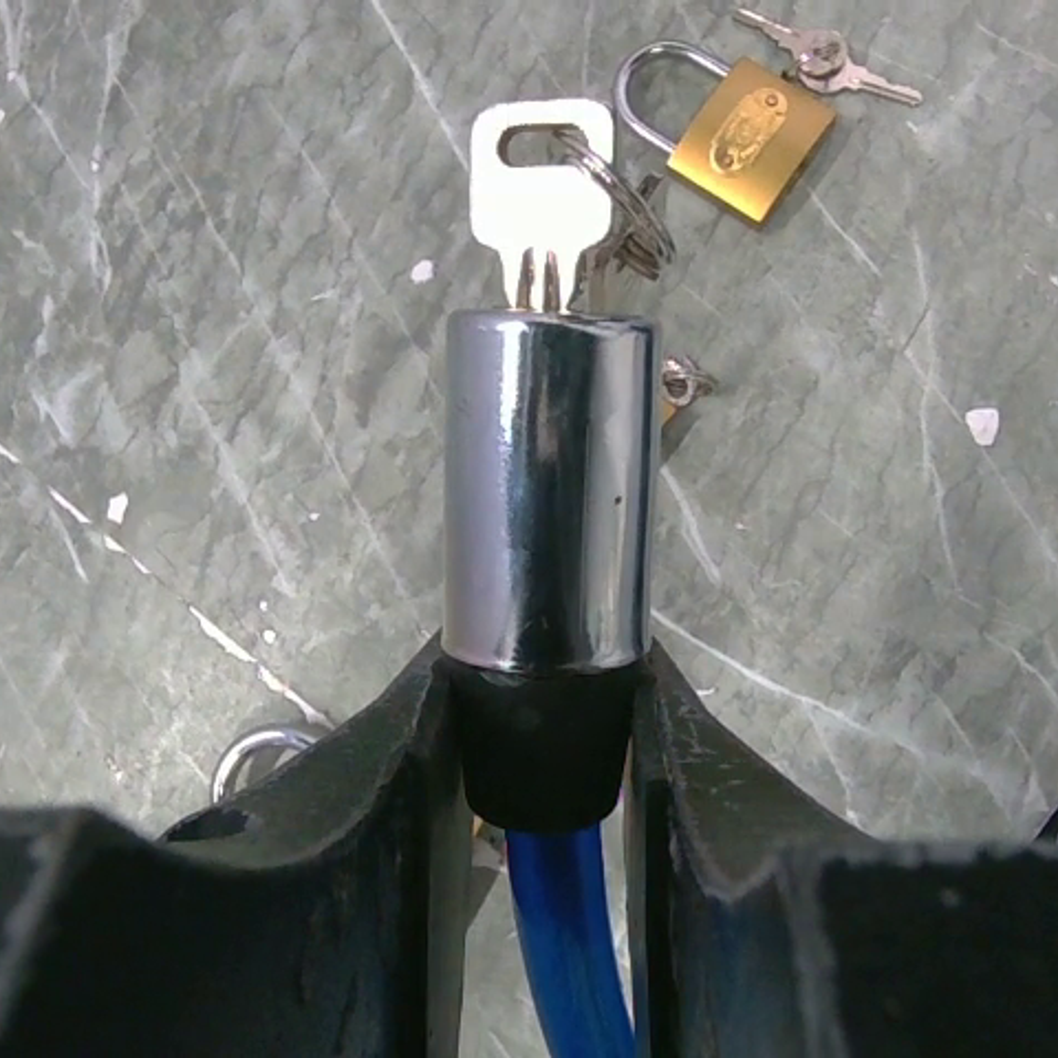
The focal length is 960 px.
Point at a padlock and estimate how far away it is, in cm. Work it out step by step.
Location: (748, 144)
Endpoints: (676, 175), (748, 60)
Apparent size = √((748 - 676)² + (175 - 60)²) = 136 px
Actual size ≈ 3.7 cm
Depth = focal length × actual size / apparent size = 960 × 3.7 / 136 = 26.1 cm
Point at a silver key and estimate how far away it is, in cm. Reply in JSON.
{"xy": [541, 203], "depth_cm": 11.2}
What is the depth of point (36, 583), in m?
0.28
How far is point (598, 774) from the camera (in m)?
0.11
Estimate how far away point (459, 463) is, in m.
0.11
